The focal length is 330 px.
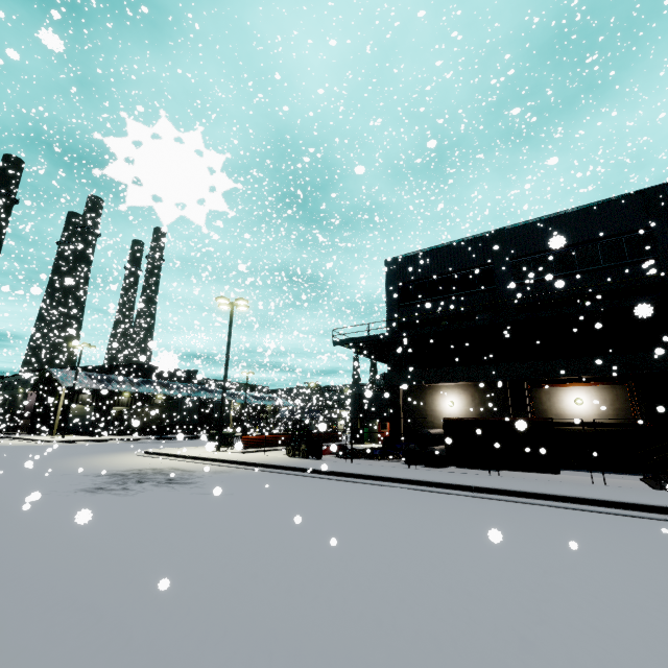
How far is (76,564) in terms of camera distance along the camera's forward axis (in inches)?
197

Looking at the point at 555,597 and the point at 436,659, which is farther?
the point at 555,597

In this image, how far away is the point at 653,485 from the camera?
11.4 m

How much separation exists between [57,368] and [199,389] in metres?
18.9

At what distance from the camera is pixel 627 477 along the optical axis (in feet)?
45.2

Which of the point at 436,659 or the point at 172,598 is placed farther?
the point at 172,598

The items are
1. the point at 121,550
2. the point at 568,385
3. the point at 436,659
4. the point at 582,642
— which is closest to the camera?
the point at 436,659

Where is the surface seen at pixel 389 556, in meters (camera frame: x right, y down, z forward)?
(0.91, 3.64, 5.45)

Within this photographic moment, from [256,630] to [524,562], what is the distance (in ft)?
14.2

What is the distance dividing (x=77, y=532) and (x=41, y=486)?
251 inches

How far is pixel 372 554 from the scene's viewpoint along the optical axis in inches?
217

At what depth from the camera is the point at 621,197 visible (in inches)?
773

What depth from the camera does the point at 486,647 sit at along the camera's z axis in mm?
3250

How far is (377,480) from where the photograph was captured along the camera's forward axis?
12.2 m

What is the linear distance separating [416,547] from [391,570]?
1.15m

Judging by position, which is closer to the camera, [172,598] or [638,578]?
[172,598]

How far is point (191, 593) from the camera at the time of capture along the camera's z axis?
4188 millimetres

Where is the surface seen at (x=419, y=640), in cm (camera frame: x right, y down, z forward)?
(85, 307, 335)

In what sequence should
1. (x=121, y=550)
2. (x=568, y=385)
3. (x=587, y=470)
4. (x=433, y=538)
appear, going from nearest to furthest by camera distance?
(x=121, y=550) → (x=433, y=538) → (x=587, y=470) → (x=568, y=385)

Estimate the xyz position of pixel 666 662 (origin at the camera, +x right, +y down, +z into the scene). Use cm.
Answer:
(308, 304, 309)

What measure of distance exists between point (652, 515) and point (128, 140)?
1191 centimetres

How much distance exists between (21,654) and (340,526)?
16.7 ft

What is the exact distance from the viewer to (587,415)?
59.9 feet
